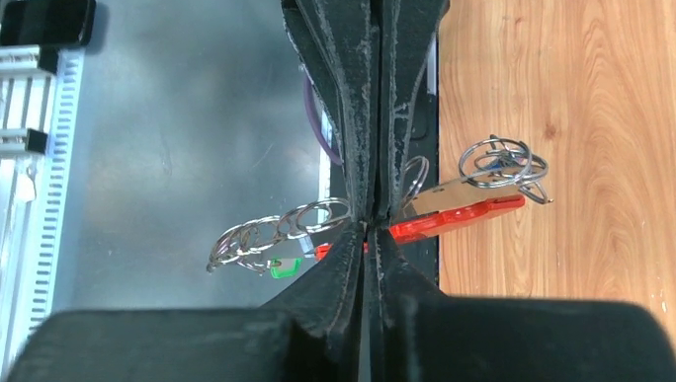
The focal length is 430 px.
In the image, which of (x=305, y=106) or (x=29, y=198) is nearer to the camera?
(x=305, y=106)

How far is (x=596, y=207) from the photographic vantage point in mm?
408

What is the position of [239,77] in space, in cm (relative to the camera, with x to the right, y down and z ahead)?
(-11.9, -13.9, 52.3)

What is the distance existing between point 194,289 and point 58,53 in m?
0.381

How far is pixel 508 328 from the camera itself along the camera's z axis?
0.106 ft

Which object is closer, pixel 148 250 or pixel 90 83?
pixel 148 250

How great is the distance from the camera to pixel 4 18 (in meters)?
0.613

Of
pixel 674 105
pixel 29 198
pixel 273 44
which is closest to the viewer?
pixel 674 105

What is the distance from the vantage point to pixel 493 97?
447 millimetres

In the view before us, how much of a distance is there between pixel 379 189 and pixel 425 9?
4.9cm

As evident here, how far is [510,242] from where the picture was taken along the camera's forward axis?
425 mm

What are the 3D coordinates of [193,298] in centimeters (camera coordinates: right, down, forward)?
(-16.5, 12.3, 50.1)

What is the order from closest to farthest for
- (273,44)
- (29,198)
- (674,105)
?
1. (674,105)
2. (273,44)
3. (29,198)

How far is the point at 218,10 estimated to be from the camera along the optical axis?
1.782ft

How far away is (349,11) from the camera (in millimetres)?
96

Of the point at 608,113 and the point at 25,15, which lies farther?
the point at 25,15

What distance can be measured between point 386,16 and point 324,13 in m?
0.015

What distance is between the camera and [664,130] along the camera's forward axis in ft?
1.313

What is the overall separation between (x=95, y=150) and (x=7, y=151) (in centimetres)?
11.0

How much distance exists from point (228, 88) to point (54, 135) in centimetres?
25.2

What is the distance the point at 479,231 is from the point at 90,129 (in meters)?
0.502

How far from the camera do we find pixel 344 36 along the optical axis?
0.099m

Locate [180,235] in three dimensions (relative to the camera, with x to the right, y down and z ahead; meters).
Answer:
(-0.185, 0.052, 0.515)
